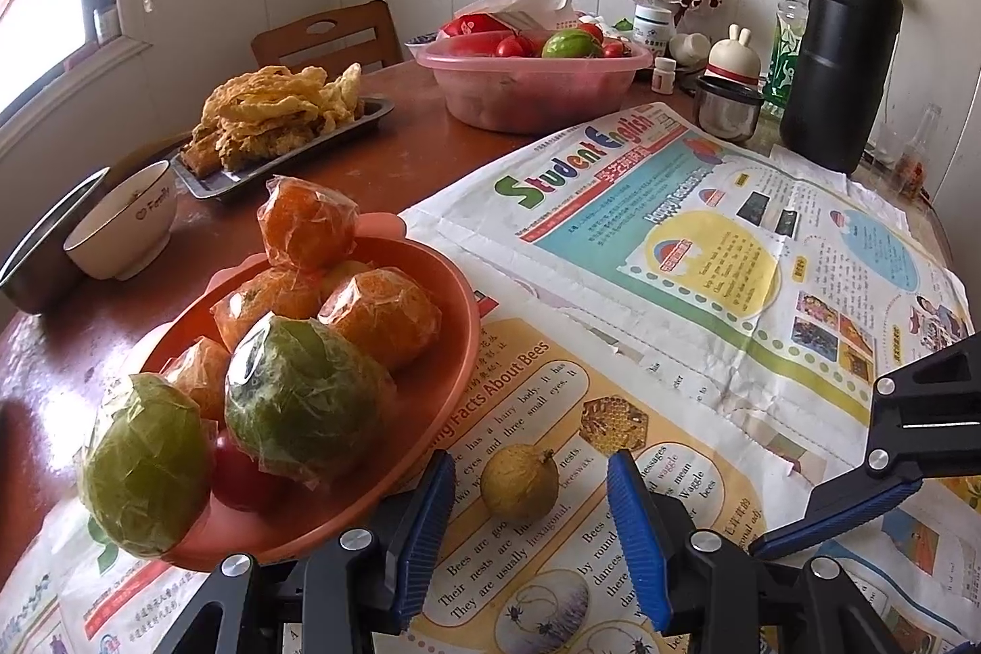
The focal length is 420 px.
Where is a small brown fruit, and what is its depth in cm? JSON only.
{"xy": [519, 481], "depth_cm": 10.7}
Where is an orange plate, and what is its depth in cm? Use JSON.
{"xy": [433, 386], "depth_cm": 13.6}
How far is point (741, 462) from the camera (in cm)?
13.1
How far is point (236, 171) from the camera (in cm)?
30.0
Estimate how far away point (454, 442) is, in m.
0.14
